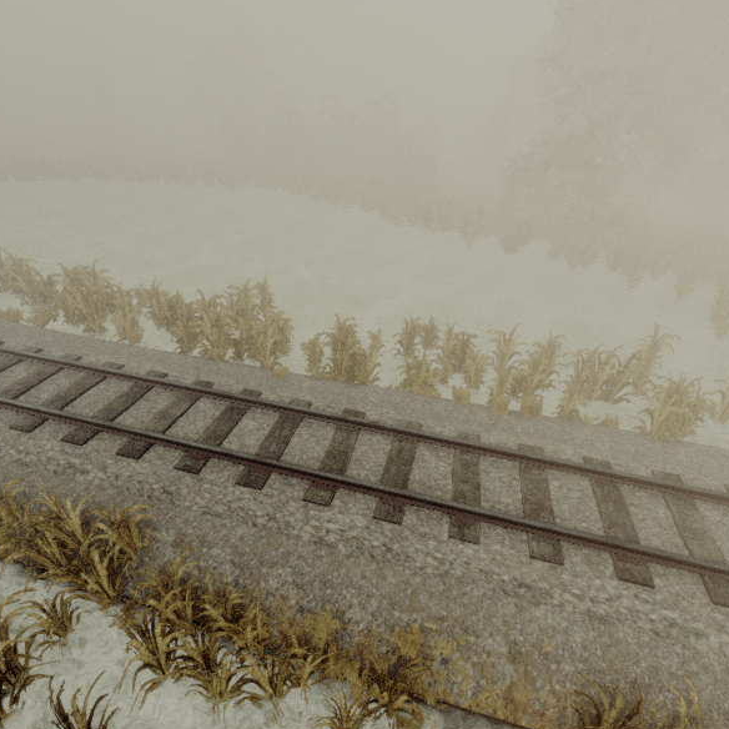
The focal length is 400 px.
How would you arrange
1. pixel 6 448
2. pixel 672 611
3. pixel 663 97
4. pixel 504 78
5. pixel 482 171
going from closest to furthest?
pixel 672 611
pixel 6 448
pixel 663 97
pixel 482 171
pixel 504 78

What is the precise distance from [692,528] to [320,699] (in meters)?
6.32

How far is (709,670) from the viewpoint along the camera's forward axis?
5.13 meters

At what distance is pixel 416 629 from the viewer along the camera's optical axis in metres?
5.30

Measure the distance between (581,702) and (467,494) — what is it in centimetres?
286

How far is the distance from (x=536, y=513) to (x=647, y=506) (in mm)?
2086

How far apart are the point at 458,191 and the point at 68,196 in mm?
31643

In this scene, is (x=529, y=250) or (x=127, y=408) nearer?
(x=127, y=408)

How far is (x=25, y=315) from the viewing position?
46.9 ft

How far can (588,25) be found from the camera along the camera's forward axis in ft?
59.3

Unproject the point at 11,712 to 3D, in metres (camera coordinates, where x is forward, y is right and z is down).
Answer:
(4.96, -4.28, 4.20)

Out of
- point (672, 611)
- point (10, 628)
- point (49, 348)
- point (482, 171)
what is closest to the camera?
point (672, 611)

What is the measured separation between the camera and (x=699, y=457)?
834cm

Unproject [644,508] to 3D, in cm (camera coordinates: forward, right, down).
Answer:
(698, 485, 248)

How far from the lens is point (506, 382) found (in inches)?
383

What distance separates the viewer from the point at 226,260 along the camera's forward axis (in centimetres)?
2030

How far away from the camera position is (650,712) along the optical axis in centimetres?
483

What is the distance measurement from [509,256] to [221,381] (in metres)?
18.0

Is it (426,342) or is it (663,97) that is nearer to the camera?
(426,342)

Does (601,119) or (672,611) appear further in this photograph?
(601,119)

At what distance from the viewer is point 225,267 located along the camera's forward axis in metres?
19.4

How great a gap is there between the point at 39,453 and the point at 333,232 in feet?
69.4

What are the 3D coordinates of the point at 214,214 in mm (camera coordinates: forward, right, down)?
(28329, -10770, -10827)
